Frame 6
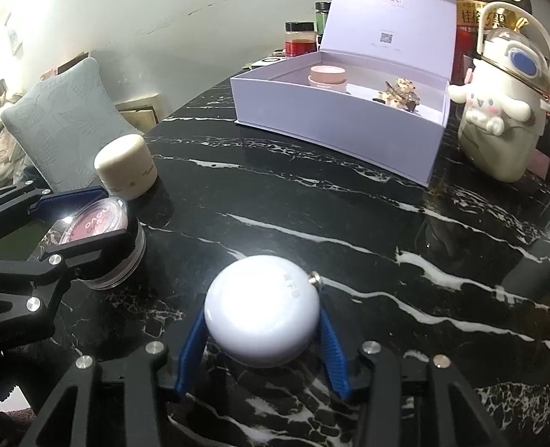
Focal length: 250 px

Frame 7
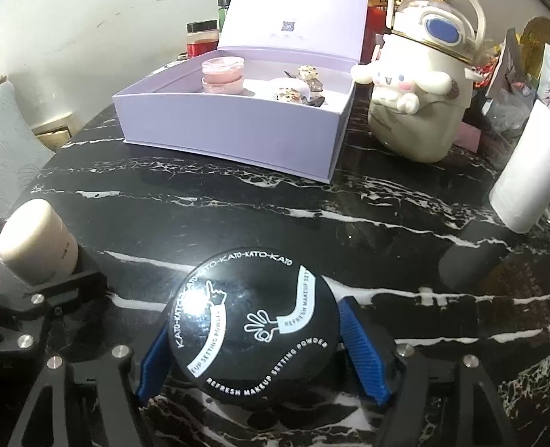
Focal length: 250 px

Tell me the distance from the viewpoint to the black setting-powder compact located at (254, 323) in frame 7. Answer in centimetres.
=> 8.7 centimeters
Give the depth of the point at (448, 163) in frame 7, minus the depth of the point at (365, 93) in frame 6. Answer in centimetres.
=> -10.3 centimeters
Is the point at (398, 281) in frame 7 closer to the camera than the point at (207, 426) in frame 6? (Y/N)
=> N
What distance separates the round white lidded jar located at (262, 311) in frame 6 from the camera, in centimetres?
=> 9.1 centimeters
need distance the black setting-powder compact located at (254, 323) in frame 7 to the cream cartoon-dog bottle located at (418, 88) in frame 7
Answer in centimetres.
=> 19.6 centimeters
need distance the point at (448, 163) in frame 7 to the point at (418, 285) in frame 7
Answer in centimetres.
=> 18.4 centimeters
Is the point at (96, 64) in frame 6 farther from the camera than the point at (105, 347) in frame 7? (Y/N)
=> Y
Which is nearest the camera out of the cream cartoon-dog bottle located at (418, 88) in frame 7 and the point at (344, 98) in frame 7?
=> The cream cartoon-dog bottle located at (418, 88) in frame 7
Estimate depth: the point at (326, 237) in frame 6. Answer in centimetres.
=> 16.0 centimeters
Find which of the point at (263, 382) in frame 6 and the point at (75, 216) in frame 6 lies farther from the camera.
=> The point at (75, 216) in frame 6
